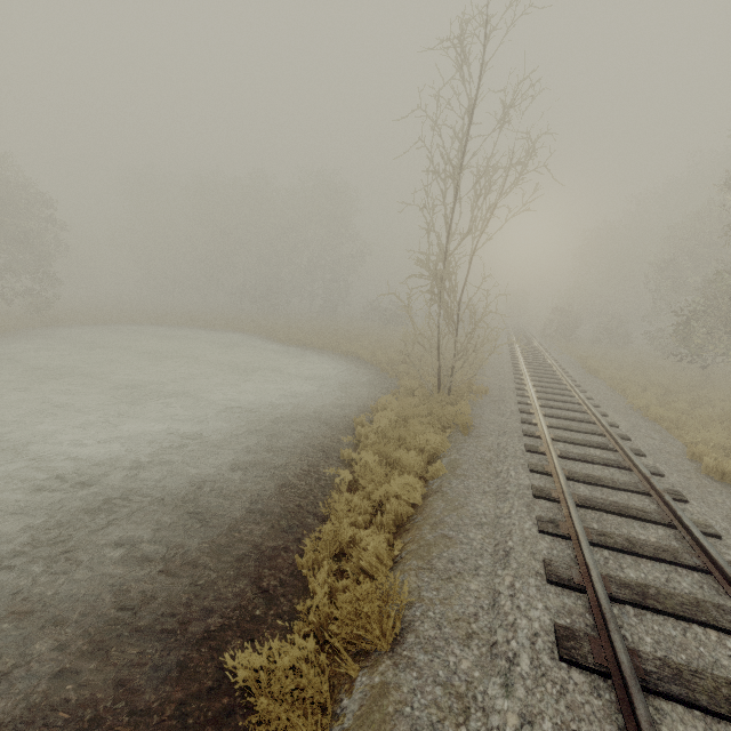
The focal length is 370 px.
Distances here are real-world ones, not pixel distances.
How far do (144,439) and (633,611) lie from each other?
10.0m

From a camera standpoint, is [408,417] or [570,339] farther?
[570,339]

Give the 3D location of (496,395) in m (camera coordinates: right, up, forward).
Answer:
(4.65, -1.08, 13.00)

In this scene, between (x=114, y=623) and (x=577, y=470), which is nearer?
(x=114, y=623)

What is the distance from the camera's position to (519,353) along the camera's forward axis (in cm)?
2111

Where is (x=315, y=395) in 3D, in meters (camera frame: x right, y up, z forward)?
(-1.87, -1.14, 13.77)

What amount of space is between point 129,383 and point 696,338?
79.9 ft

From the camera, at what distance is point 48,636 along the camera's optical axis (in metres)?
4.05

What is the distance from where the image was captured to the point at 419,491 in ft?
21.0

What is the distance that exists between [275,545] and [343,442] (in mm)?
4099

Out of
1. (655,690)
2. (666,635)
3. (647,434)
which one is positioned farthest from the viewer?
(647,434)

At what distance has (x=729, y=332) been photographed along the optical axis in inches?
639

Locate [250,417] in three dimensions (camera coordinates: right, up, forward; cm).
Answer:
(-350, -158, 1114)

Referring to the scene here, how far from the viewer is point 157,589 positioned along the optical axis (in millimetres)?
4730

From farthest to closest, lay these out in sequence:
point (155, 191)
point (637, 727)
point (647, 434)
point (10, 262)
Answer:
point (155, 191), point (10, 262), point (647, 434), point (637, 727)

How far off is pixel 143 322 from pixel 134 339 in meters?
9.17

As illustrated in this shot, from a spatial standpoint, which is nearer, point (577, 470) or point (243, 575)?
point (243, 575)

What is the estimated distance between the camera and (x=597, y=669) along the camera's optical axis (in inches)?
127

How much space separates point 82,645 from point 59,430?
752cm
